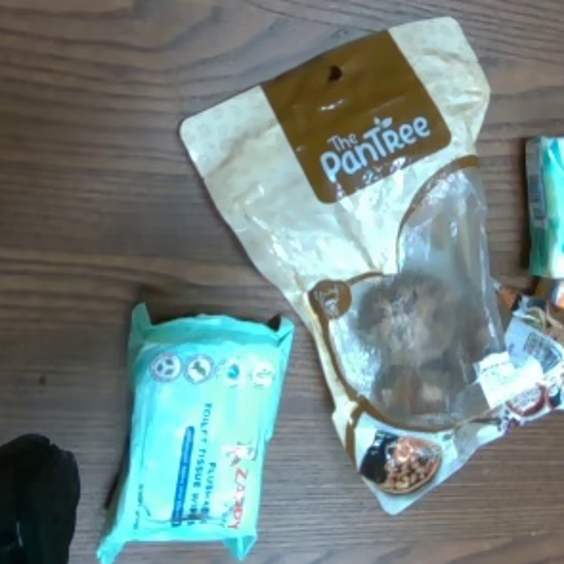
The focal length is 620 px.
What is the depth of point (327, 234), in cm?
29.7
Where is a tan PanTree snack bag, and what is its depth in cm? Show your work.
Pixel: (335, 159)
Opposite edges: (310, 60), (497, 435)
Apparent size = √((497 − 310)² + (435 − 60)²) = 419 px
Physical size ≈ 21.0 cm
Depth = focal length × physical size ÷ apparent size = 620 × 21.0 ÷ 419 = 31.1 cm
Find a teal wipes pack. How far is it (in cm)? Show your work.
Pixel: (209, 360)
Opposite edges: (181, 539), (214, 316)
Apparent size = √((214 − 181)² + (539 − 316)²) = 225 px
Physical size ≈ 10.8 cm
Depth = focal length × physical size ÷ apparent size = 620 × 10.8 ÷ 225 = 29.8 cm
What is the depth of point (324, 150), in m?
0.285
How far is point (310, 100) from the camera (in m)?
0.289
